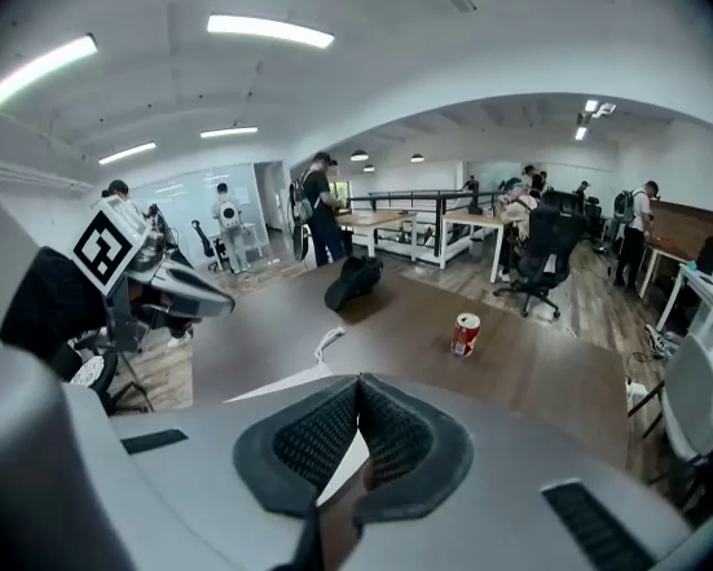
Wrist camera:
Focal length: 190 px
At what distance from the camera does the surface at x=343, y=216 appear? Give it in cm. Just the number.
275.3
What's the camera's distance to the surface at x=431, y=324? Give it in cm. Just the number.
51.6
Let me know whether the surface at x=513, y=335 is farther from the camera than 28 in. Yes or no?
no
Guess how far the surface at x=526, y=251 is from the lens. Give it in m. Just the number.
1.375
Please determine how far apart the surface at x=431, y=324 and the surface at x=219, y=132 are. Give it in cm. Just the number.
467.3
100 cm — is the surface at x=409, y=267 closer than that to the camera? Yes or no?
no
